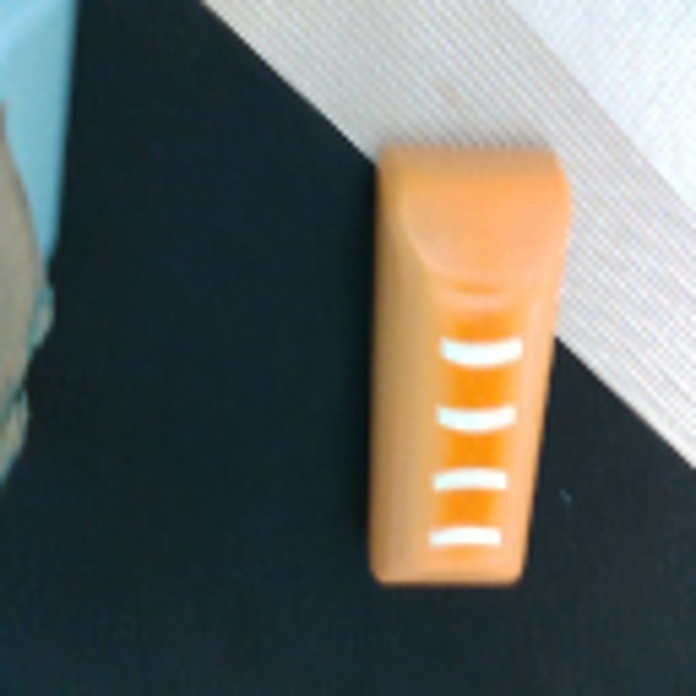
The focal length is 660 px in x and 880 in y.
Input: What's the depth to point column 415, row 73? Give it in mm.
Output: Around 166 mm.
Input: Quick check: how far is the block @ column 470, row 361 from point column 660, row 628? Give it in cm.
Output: 10.6 cm
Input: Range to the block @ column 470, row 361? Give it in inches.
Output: Somewhere near 6.5 in.
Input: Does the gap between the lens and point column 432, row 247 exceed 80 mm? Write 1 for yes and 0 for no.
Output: 1
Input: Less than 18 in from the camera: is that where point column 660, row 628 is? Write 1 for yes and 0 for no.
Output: 1
